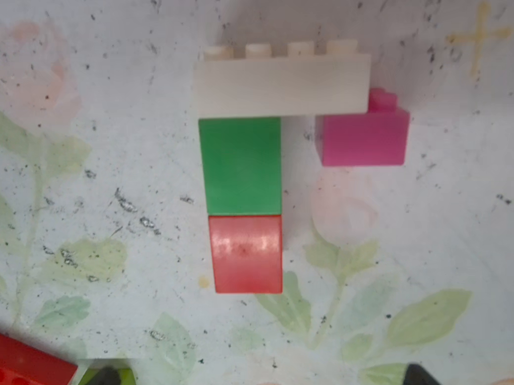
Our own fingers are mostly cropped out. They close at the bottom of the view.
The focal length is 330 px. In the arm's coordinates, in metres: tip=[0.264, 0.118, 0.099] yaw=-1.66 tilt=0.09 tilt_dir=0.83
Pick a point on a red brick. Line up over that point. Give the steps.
Red brick: pixel (246, 252)
Going straight down, the gripper lands at: (271, 255)
Gap right in the image ≈ -0.011 m
Gap up in the image ≈ 0.001 m
Image right, in the arm's axes = (cos(yaw), sin(yaw)) = (cos(-1.66), sin(-1.66)) = (-0.089, -0.996)
Image up, in the arm's axes = (-sin(yaw), cos(yaw)) = (0.996, -0.089)
Move = gap right · image right + gap up · image up = -0.011 · (-0.089, -0.996) + 0.001 · (0.996, -0.089) = (0.002, 0.011) m
New position = tip + move = (0.264, 0.118) + (0.002, 0.011) = (0.266, 0.129) m
Distance to move = √(0.002² + 0.011²) = 0.011 m
Lined up before moving (within 0.02 m)? 0.011 < 0.02, so yes
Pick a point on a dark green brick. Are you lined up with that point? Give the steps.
Dark green brick: pixel (239, 165)
Going straight down, the gripper lands at: (271, 255)
Gap right in the image ≈ -0.014 m
Gap up in the image ≈ 0.039 m
Image right, in the arm's axes = (cos(yaw), sin(yaw)) = (cos(-1.66), sin(-1.66)) = (-0.089, -0.996)
Image up, in the arm's axes = (-sin(yaw), cos(yaw)) = (0.996, -0.089)
Move = gap right · image right + gap up · image up = -0.014 · (-0.089, -0.996) + 0.039 · (0.996, -0.089) = (0.040, 0.010) m
New position = tip + move = (0.264, 0.118) + (0.040, 0.010) = (0.304, 0.128) m
Distance to move = √(0.040² + 0.010²) = 0.041 m
Lined up (within 0.02 m)? 0.041 ≥ 0.02, so no
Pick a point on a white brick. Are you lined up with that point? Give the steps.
White brick: pixel (282, 85)
Going straight down, the gripper lands at: (271, 255)
Gap right in the image ≈ 0.003 m
Gap up in the image ≈ 0.069 m
Image right, in the arm's axes = (cos(yaw), sin(yaw)) = (cos(-1.66), sin(-1.66)) = (-0.089, -0.996)
Image up, in the arm's axes = (-sin(yaw), cos(yaw)) = (0.996, -0.089)
Move = gap right · image right + gap up · image up = 0.003 · (-0.089, -0.996) + 0.069 · (0.996, -0.089) = (0.068, -0.009) m
New position = tip + move = (0.264, 0.118) + (0.068, -0.009) = (0.332, 0.109) m
Distance to move = √(0.068² + (-0.009)²) = 0.069 m
Lined up (within 0.02 m)? 0.069 ≥ 0.02, so no
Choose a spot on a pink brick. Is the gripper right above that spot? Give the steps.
Pink brick: pixel (364, 136)
Going straight down, the gripper lands at: (271, 255)
Gap right in the image ≈ 0.035 m
Gap up in the image ≈ 0.051 m
Image right, in the arm's axes = (cos(yaw), sin(yaw)) = (cos(-1.66), sin(-1.66)) = (-0.089, -0.996)
Image up, in the arm's axes = (-sin(yaw), cos(yaw)) = (0.996, -0.089)
Move = gap right · image right + gap up · image up = 0.035 · (-0.089, -0.996) + 0.051 · (0.996, -0.089) = (0.048, -0.039) m
New position = tip + move = (0.264, 0.118) + (0.048, -0.039) = (0.312, 0.079) m
Distance to move = √(0.048² + (-0.039)²) = 0.062 m
Lined up (within 0.02 m)? 0.062 ≥ 0.02, so no
